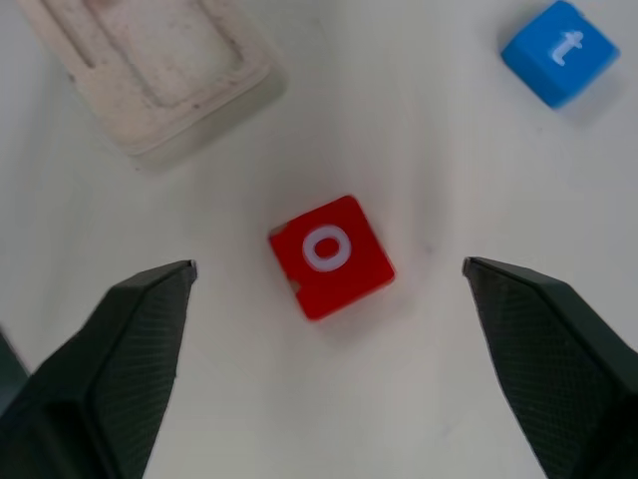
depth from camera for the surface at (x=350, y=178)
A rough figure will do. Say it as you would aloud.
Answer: Six inches
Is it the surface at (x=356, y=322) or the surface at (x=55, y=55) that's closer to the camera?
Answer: The surface at (x=356, y=322)
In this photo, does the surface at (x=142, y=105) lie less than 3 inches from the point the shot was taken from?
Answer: No
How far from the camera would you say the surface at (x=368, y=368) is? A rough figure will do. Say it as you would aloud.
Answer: Six inches
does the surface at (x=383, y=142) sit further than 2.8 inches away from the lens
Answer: Yes
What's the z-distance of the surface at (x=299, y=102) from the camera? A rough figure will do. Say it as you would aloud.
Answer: Seven inches
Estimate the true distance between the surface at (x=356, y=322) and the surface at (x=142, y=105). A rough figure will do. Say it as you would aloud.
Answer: Five inches
